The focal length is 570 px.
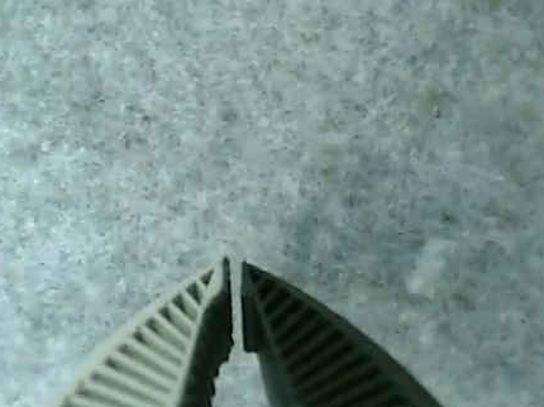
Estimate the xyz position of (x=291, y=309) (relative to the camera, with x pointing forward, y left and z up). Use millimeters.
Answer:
(112, -4, -21)

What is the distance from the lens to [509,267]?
0.146 meters

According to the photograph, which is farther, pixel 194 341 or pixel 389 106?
pixel 389 106

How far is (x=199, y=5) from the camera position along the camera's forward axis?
15.2cm

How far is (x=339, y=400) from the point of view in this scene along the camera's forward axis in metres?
0.088

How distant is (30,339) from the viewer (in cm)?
15.9

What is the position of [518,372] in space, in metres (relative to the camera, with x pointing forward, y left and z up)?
(0.146, -0.064, -0.044)

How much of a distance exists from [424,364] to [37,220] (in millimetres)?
111

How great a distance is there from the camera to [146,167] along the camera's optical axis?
0.509 feet

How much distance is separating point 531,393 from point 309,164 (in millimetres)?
83

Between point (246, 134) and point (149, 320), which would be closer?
point (149, 320)

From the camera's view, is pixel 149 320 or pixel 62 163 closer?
pixel 149 320

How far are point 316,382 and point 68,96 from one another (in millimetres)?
106

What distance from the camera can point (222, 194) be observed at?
0.502ft

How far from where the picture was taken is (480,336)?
5.79 inches

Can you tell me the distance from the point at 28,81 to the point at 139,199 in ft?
0.144

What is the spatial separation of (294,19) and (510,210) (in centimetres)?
7.5

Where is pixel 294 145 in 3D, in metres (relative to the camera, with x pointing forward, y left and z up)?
(0.150, -0.006, 0.015)

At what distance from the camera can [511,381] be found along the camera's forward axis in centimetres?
14.6

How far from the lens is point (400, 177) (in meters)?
0.148

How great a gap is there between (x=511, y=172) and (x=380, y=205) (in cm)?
3.5
